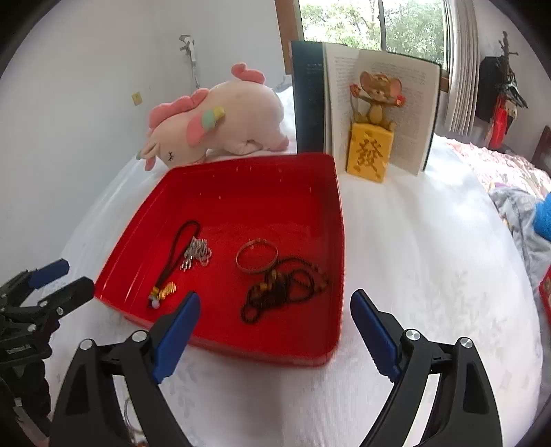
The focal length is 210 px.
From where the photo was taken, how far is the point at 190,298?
0.336 feet

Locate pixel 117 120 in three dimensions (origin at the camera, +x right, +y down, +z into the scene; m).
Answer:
(-1.012, -0.731, 0.927)

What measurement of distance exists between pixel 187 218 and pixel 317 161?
210 mm

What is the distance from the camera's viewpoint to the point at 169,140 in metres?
0.33

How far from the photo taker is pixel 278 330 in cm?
18.6

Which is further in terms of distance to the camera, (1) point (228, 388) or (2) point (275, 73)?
(2) point (275, 73)

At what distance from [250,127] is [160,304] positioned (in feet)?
1.07

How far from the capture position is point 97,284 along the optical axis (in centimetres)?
17.0

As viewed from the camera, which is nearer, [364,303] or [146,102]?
[364,303]

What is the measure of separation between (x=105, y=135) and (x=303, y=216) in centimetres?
135.6

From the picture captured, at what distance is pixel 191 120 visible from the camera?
0.32 metres

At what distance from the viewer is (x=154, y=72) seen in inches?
41.77

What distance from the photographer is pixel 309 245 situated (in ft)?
0.80

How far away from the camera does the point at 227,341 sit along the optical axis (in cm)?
18.5

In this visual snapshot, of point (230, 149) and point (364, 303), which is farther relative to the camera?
point (230, 149)

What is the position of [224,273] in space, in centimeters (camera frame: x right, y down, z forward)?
(-5.8, 4.5, 23.7)

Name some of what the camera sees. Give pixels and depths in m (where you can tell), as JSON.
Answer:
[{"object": "red tray", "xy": [339, 220], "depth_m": 0.179}, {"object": "yellow block", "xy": [370, 151], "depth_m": 0.281}, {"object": "gold charm", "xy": [172, 265], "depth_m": 0.255}, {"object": "metal bangle", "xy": [257, 260]}, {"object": "silver chain", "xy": [198, 254]}, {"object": "pink unicorn plush", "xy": [214, 124], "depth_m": 0.315}]

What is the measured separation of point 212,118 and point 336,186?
24.5 cm
